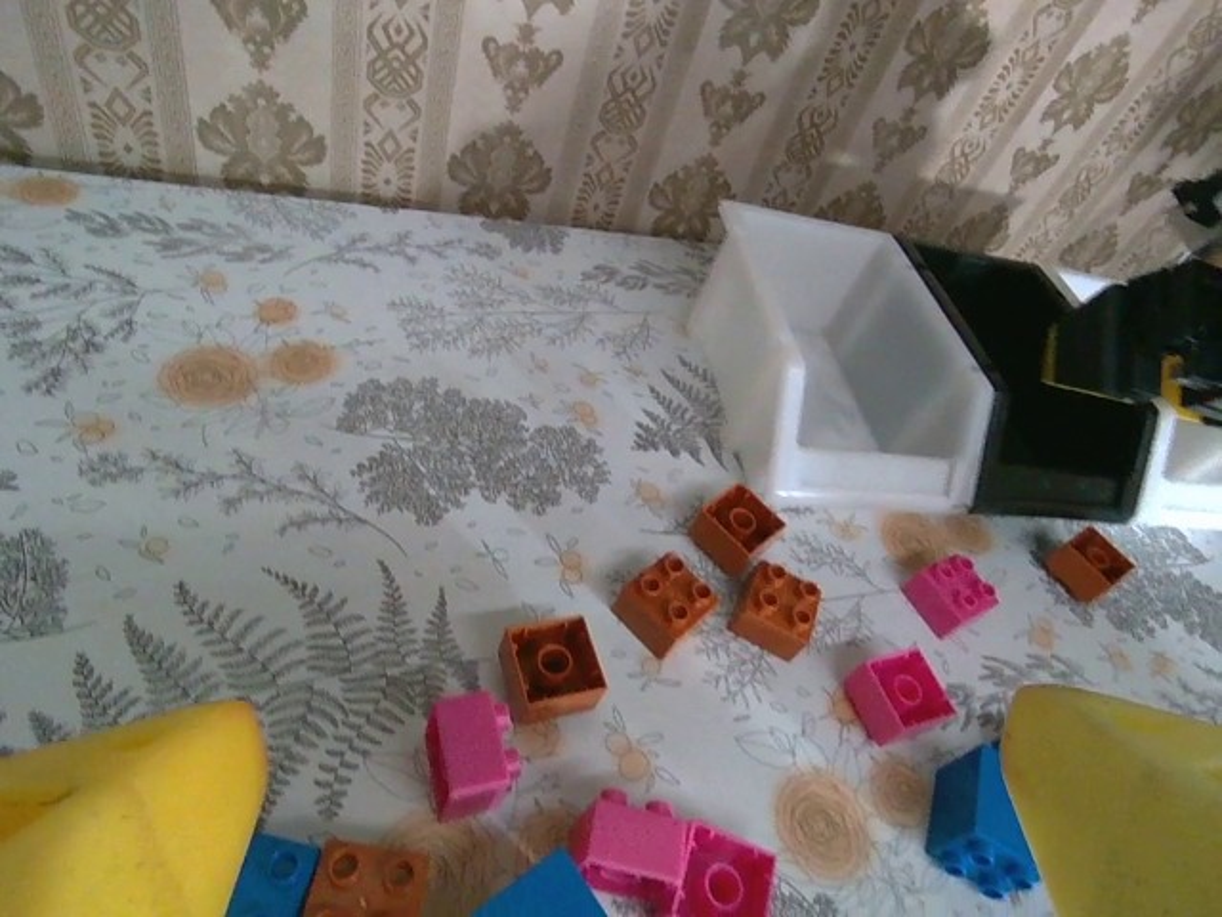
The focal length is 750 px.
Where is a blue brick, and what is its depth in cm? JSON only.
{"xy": [974, 839], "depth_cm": 26.8}
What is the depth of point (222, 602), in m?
0.28
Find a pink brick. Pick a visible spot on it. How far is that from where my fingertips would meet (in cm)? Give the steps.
Where the fingertips would meet: at (631, 732), depth ≈ 9.4 cm
Pink brick: at (472, 768), depth ≈ 23.3 cm
Ahead = object depth - fingertip depth = 23.3 - 9.4 = 13.9 cm
Right of the fingertips ≈ -4.7 cm
Down from the fingertips ≈ 6.3 cm
Straight-line distance = sqrt(ahead^2 + right^2 + down^2) = sqrt(13.9^2 + (-4.7)^2 + 6.3^2) = 16.0 cm
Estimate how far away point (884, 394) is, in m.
0.45
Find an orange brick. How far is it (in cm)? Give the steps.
Position in the image: (669, 600)
Edge pixels: (634, 632), (692, 574)
Size in pixels = sqrt((692 - 634)^2 + (632 - 574)^2) = 82 px
True size ≈ 3.5 cm
Distance from the camera = focal length * true size / size in pixels = 750 * 3.5 / 82 = 32.0 cm
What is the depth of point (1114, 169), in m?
0.62
